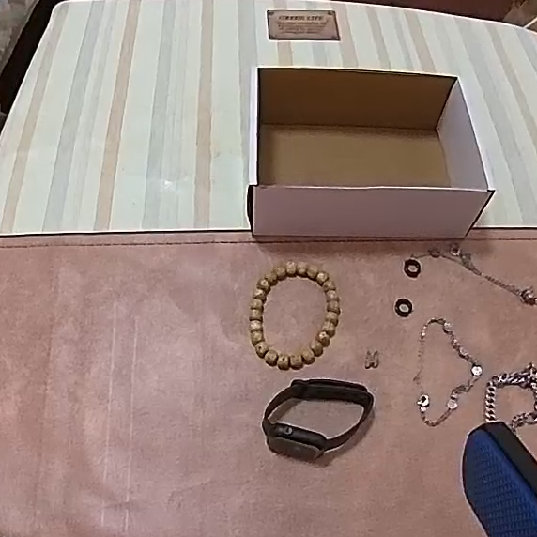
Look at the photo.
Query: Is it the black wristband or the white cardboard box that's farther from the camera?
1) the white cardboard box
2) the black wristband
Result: 1
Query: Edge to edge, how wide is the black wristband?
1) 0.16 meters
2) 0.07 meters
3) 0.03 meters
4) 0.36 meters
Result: 2
